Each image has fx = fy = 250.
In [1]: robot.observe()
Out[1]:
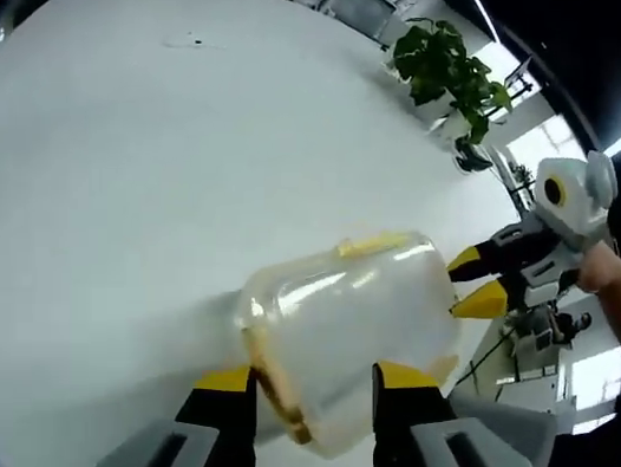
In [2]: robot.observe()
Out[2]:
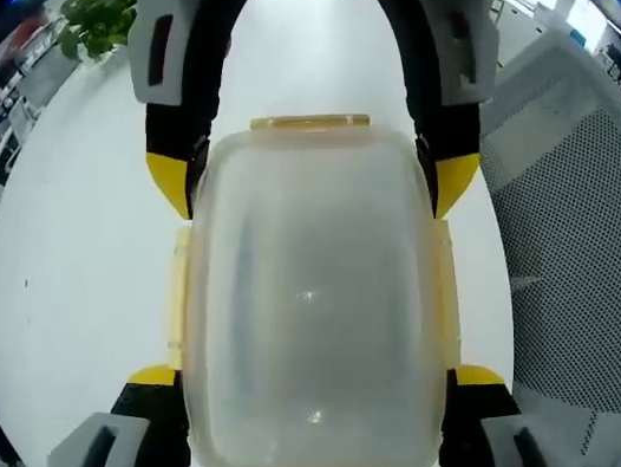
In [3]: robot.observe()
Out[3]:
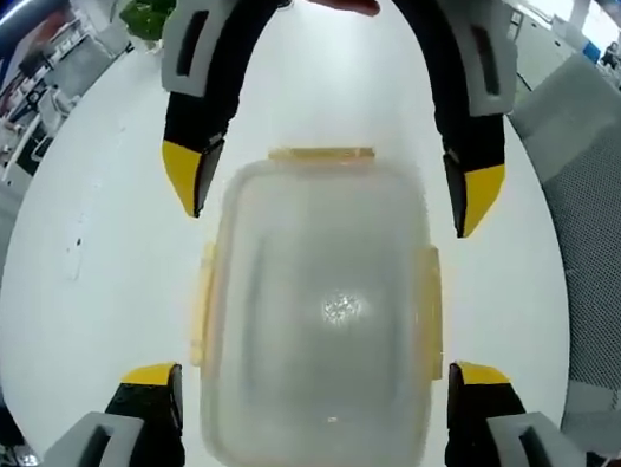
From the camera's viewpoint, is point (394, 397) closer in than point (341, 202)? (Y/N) Y.
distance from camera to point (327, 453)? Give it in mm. 130 mm.
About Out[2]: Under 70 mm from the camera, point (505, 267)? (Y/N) N.
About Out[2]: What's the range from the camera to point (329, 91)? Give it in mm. 230 mm.
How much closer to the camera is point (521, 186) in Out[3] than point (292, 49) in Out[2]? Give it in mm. 83 mm.
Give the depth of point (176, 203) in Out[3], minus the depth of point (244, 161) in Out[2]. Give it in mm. 79 mm.
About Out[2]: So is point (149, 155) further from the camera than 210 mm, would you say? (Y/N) N.
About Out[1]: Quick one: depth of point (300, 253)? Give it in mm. 211 mm.
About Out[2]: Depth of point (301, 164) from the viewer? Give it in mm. 156 mm.
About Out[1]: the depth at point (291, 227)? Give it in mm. 216 mm.
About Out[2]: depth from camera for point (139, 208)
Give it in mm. 201 mm.
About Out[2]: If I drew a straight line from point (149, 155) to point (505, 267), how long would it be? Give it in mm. 239 mm.
